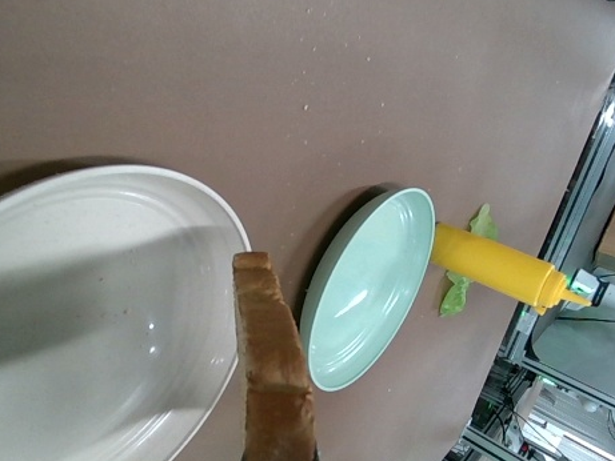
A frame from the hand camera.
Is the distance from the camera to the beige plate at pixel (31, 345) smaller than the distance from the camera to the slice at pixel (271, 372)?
no
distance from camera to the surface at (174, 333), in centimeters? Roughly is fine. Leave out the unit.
30
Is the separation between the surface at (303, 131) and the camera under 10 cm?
no
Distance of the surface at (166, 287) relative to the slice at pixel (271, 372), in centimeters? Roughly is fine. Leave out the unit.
17
